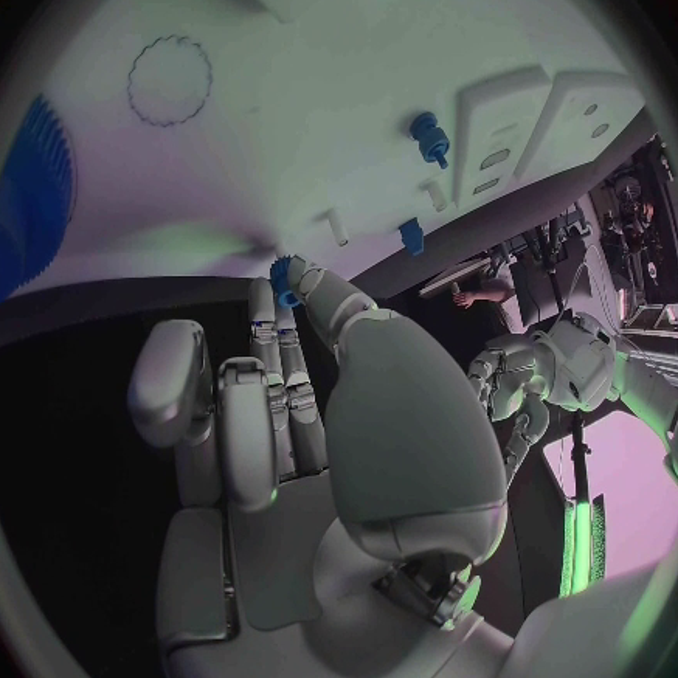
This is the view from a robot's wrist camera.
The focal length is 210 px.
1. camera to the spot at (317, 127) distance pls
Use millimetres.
68
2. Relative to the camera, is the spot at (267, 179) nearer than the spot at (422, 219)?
yes
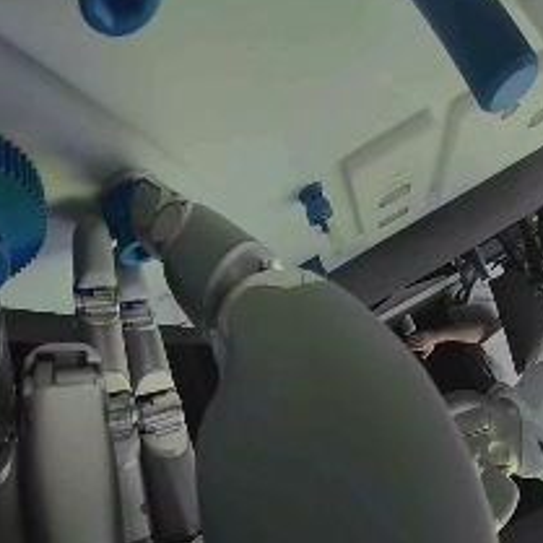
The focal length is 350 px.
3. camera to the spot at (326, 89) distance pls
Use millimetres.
123
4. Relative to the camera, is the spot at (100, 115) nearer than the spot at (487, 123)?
yes
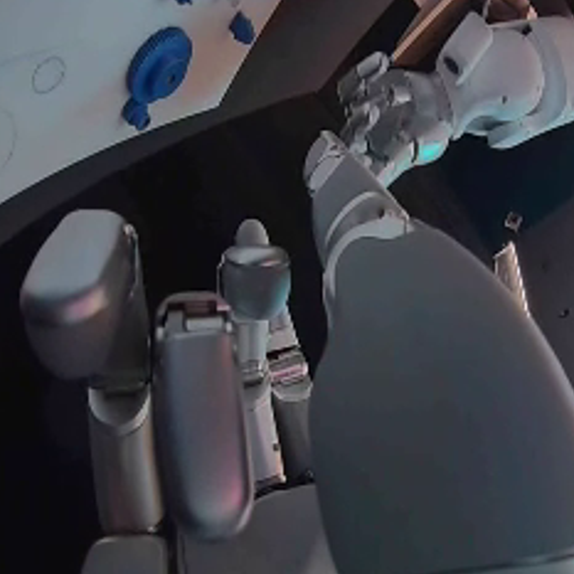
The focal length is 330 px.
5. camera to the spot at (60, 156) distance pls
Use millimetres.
236
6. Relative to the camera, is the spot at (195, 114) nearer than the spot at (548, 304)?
yes
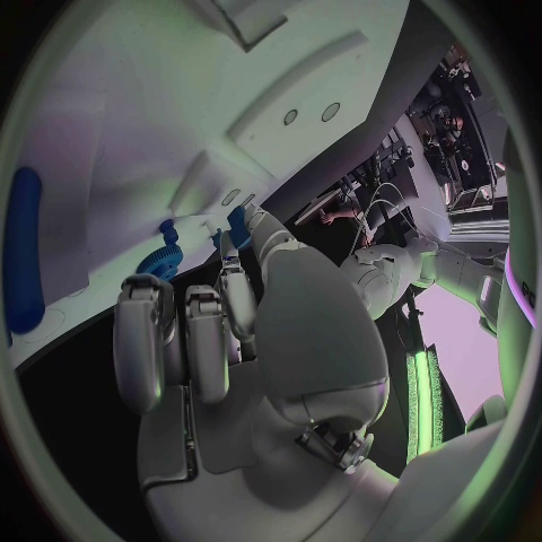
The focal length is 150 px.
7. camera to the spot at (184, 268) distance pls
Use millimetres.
268
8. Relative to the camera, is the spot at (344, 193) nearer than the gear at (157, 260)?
no
